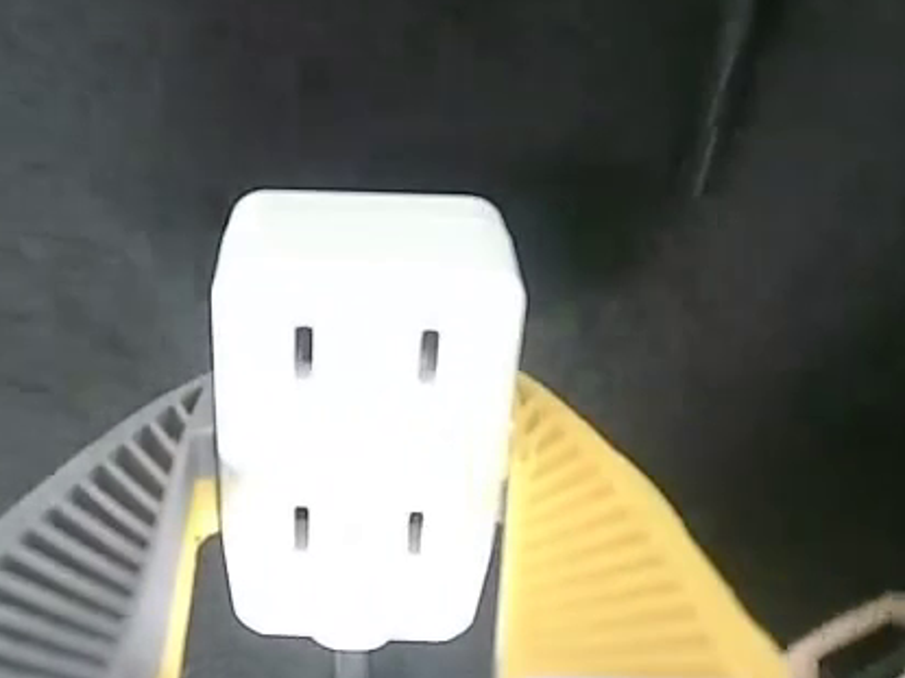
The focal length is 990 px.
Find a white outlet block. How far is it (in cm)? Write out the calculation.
Pixel: (365, 308)
Endpoints: (216, 420), (509, 420)
Size in the image = 509 - 216 = 293 px
True size ≈ 3.3 cm
Distance from the camera = focal length · true size / size in the image = 990 · 3.3 / 293 = 11.2 cm
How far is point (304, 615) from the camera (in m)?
0.126
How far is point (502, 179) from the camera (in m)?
0.135
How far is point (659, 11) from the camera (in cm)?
12.5
